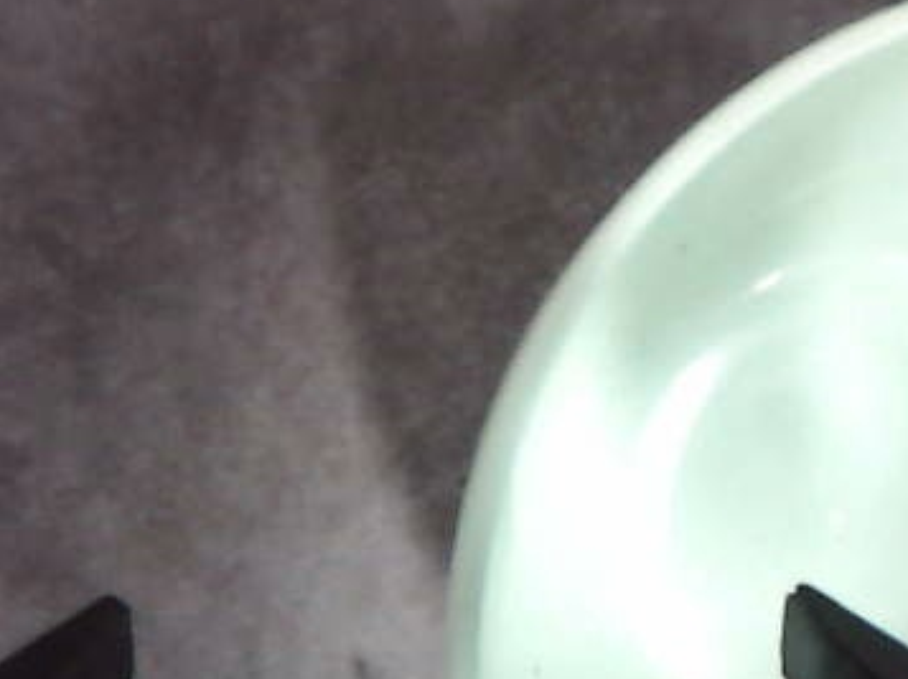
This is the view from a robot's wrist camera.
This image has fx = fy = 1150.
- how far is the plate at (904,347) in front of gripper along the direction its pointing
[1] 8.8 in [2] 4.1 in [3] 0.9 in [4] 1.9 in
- 4
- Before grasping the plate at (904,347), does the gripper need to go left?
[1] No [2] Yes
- 1
